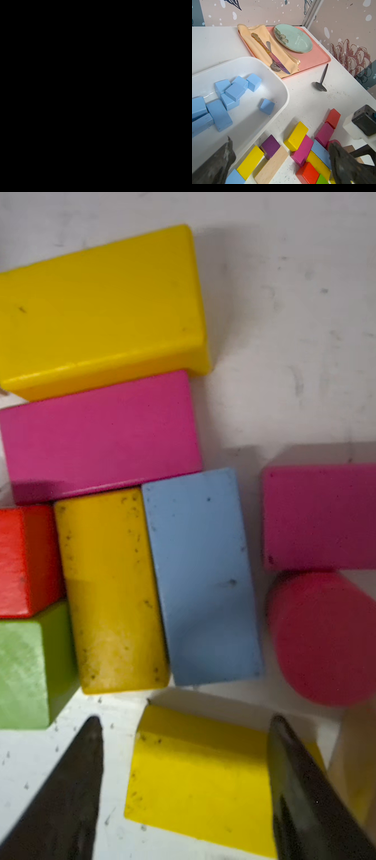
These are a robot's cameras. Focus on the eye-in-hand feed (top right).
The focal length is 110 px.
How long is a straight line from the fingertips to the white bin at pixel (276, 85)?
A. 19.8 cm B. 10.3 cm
A
